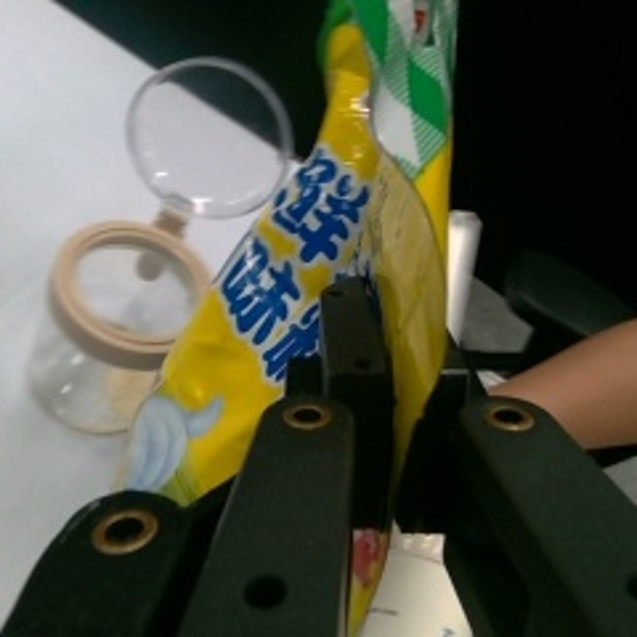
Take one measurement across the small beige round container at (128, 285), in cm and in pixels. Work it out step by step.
True span ≈ 12.6 cm
Edge pixels: (54, 414), (162, 216)
Apparent span = sqrt((162 - 54)^2 + (414 - 216)^2) = 226 px
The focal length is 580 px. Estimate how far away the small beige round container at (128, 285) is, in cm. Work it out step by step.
Distance from the camera = focal length * true span / apparent span = 580 * 12.6 / 226 = 32.3 cm
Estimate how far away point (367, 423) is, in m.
0.084
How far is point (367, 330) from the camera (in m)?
0.094
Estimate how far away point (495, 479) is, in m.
0.064
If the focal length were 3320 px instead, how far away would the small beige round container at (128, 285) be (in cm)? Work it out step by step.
Distance from the camera = focal length * true span / apparent span = 3320 * 12.6 / 226 = 185.1 cm
